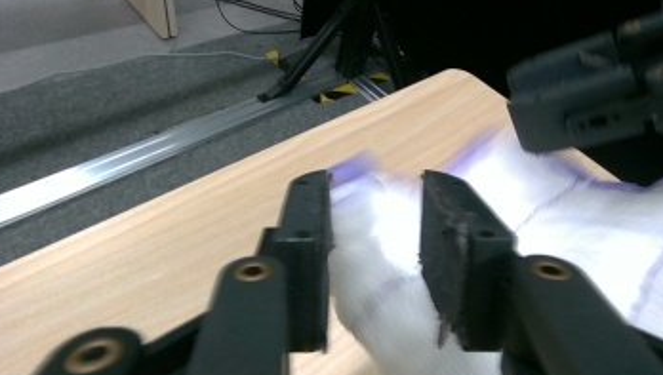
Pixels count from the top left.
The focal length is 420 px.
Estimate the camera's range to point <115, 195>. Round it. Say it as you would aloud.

One hundred three centimetres.

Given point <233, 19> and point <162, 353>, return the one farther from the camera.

Point <233, 19>.

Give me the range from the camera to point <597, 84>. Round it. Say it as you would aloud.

Fourteen centimetres.

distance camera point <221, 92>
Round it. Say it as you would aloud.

One hundred thirty-three centimetres.

